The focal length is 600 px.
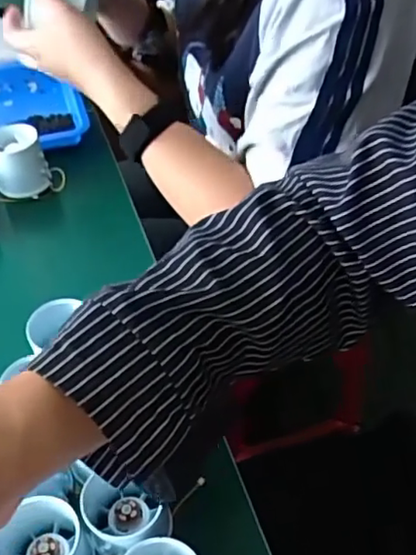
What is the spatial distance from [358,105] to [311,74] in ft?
0.158

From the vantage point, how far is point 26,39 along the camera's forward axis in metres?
0.564

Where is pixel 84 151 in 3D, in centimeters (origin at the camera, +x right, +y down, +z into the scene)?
(-13.6, -13.6, 68.0)

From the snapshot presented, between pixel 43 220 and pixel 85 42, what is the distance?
190mm

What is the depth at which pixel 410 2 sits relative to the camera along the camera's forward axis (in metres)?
0.554

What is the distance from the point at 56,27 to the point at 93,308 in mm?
346

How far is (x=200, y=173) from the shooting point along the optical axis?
0.557 metres

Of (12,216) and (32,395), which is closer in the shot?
(32,395)

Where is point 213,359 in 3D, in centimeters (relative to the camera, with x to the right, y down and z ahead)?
(0.3, 4.4, 31.6)

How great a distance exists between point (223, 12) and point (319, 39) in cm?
14.5

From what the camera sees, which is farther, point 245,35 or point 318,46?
point 245,35

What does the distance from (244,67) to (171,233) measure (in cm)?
31.8

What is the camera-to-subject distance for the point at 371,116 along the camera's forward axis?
0.543 m

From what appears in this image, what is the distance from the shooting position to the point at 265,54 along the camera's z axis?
0.535 m

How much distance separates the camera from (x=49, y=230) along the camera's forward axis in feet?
2.133

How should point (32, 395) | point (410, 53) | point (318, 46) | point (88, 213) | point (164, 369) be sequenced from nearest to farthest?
point (32, 395) < point (164, 369) < point (318, 46) < point (410, 53) < point (88, 213)

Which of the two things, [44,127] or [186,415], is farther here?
[44,127]

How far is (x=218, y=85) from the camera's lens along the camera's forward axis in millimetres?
636

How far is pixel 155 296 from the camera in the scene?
296mm

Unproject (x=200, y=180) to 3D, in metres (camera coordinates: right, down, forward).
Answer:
(-0.007, -0.086, 0.560)

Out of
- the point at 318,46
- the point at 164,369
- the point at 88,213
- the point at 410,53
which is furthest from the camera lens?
the point at 88,213

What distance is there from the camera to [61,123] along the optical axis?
28.29 inches

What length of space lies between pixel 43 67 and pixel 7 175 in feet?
0.355
